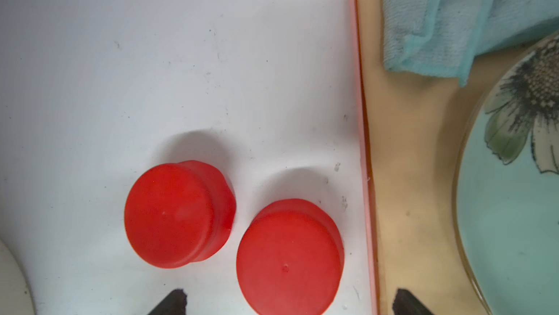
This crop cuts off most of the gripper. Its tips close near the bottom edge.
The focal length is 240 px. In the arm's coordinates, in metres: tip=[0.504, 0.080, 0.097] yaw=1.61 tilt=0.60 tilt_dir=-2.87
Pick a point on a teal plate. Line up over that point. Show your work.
Teal plate: pixel (549, 249)
Spot straight below the gripper: (302, 266)
Error right in the picture ≈ 0.142 m
Error up in the picture ≈ 0.011 m
Picture right, in the arm's axes = (cos(yaw), sin(yaw)) = (cos(1.61), sin(1.61)) = (-0.039, 0.999)
Picture up, in the arm's axes = (-sin(yaw), cos(yaw)) = (-0.999, -0.039)
Move = error right · picture right + error up · picture up = 0.142 · (-0.039, 0.999) + 0.011 · (-0.999, -0.039) = (-0.017, 0.141) m
Target = tip + move = (0.504, 0.080) + (-0.017, 0.141) = (0.487, 0.221) m
Distance to move = √((-0.017)² + 0.141²) = 0.142 m
Lined up to begin with (within 0.02 m)? 0.142 ≥ 0.02, so no
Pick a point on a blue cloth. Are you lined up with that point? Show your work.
Blue cloth: pixel (439, 12)
Spot straight below the gripper: (302, 266)
Error right in the picture ≈ 0.083 m
Error up in the picture ≈ 0.143 m
Picture right, in the arm's axes = (cos(yaw), sin(yaw)) = (cos(1.61), sin(1.61)) = (-0.039, 0.999)
Picture up, in the arm's axes = (-sin(yaw), cos(yaw)) = (-0.999, -0.039)
Move = error right · picture right + error up · picture up = 0.083 · (-0.039, 0.999) + 0.143 · (-0.999, -0.039) = (-0.146, 0.077) m
Target = tip + move = (0.504, 0.080) + (-0.146, 0.077) = (0.358, 0.157) m
Distance to move = √((-0.146)² + 0.077²) = 0.165 m
Lined up (within 0.02 m)? 0.165 ≥ 0.02, so no
